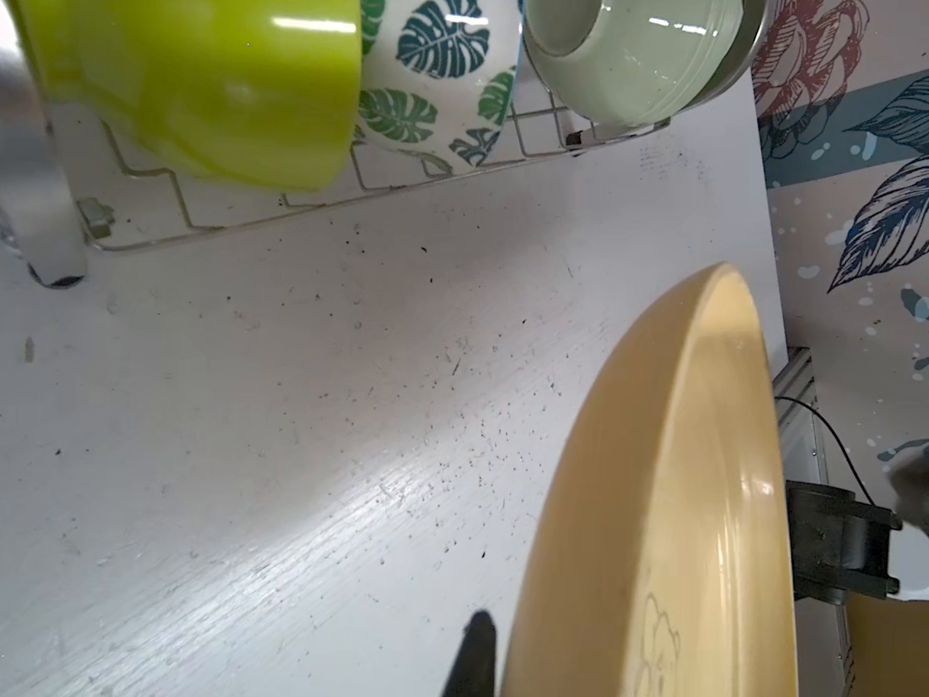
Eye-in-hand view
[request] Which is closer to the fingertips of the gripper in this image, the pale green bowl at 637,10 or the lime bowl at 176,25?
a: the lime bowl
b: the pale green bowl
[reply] a
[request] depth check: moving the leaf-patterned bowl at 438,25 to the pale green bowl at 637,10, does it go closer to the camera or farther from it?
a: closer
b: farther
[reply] b
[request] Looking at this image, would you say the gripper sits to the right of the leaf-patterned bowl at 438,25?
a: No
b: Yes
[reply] b
